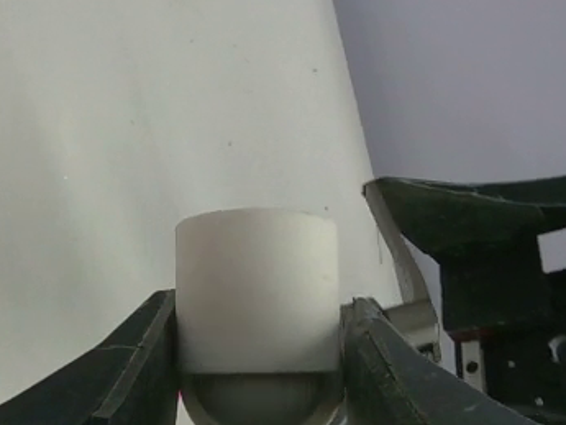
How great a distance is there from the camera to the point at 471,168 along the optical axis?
2.563 feet

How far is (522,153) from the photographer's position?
2.470 feet

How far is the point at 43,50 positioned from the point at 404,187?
22.8 centimetres

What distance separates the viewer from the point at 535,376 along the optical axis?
0.909 ft

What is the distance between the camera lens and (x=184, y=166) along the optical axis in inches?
18.37

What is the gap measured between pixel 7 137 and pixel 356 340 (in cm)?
27.6

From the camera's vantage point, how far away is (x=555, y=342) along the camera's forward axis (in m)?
0.281

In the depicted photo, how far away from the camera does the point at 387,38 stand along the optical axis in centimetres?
80.0

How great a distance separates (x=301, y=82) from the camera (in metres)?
0.662

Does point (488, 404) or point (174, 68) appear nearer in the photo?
point (488, 404)

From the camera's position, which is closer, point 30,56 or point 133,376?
point 133,376

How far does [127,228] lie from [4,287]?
0.099m

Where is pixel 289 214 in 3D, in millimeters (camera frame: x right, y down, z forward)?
(1, 0, 132)

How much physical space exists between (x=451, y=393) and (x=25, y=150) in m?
0.309

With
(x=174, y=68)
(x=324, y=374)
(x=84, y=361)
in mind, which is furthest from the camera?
(x=174, y=68)

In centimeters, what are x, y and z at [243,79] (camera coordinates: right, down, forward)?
(-3.5, -11.6, 56.2)

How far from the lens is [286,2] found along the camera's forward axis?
66.3 centimetres

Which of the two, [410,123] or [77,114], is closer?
[77,114]

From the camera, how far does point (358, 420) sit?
125 millimetres

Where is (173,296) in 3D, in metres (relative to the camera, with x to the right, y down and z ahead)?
(-0.025, 0.019, 0.142)

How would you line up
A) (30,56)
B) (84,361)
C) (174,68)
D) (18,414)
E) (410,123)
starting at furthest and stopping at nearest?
(410,123) → (174,68) → (30,56) → (84,361) → (18,414)

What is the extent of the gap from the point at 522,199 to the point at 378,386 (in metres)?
0.202

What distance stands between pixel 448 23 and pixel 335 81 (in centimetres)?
15.3
